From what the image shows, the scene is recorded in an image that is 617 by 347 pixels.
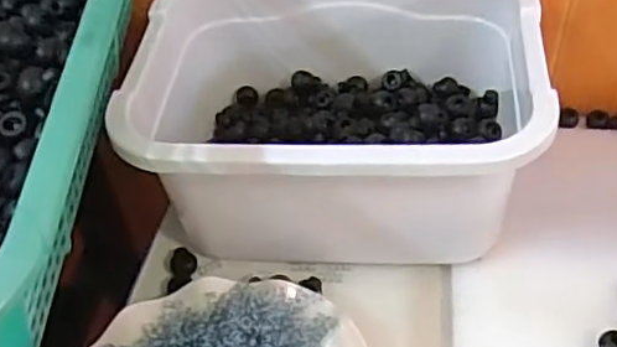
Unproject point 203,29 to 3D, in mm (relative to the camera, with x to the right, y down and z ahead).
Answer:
(-73, -101, 517)

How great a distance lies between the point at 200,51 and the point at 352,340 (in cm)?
23.3

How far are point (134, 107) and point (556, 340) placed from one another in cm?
28.6

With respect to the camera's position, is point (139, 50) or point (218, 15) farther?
point (218, 15)

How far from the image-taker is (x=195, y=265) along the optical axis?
484mm

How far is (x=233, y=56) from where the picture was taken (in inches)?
21.43

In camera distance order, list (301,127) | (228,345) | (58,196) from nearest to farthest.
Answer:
1. (58,196)
2. (228,345)
3. (301,127)

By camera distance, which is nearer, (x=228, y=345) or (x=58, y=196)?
(x=58, y=196)

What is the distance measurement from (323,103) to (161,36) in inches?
5.34

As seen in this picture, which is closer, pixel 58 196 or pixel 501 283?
pixel 58 196

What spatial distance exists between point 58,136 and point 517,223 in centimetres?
31.2

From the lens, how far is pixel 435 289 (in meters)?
0.468

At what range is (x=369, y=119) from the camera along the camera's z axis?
1.647 ft

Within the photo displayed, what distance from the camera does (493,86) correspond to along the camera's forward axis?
517 millimetres

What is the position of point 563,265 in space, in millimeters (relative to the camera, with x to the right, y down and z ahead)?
(163, 59, 457)

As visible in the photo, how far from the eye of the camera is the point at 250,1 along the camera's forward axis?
52.1cm

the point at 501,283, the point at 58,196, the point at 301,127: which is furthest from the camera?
the point at 301,127

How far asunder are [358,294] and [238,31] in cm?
21.0

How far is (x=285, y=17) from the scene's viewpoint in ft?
1.732

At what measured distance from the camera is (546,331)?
42.9cm

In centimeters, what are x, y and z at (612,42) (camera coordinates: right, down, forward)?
(22.4, -9.6, 52.7)

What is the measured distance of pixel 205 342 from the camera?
40.8 centimetres
